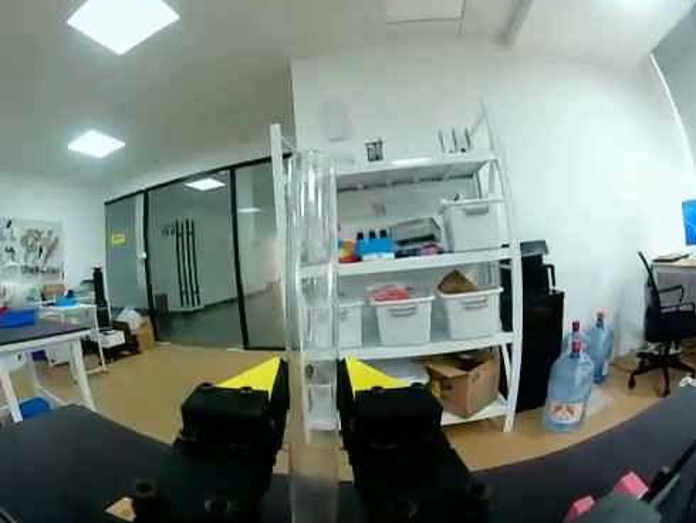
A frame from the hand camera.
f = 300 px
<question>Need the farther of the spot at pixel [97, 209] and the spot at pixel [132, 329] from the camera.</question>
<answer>the spot at pixel [97, 209]</answer>
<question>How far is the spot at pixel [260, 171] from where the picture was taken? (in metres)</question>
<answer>3.32 m</answer>
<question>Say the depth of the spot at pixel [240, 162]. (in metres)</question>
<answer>3.35 m</answer>
